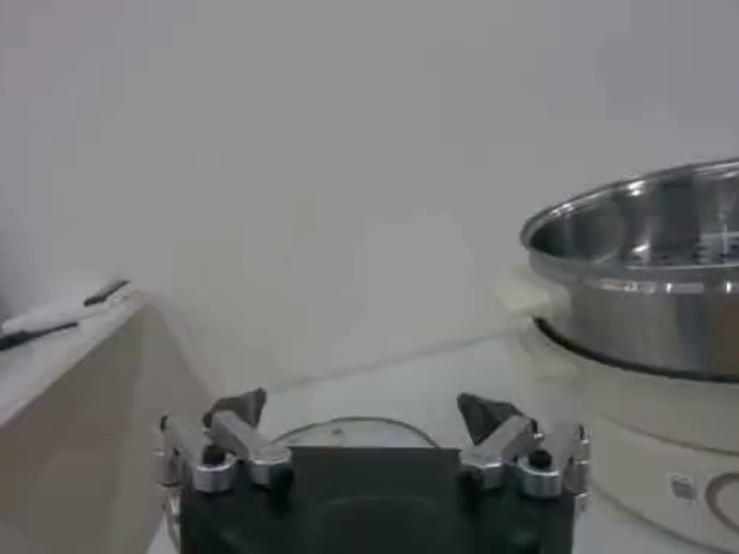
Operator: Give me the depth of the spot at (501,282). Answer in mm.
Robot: 426 mm
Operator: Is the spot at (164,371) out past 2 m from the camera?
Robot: no
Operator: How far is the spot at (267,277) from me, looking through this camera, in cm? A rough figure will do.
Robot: 75 cm
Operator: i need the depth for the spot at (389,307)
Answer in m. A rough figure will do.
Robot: 0.76 m
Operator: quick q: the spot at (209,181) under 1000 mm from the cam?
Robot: yes
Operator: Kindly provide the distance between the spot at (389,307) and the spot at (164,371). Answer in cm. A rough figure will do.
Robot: 38 cm
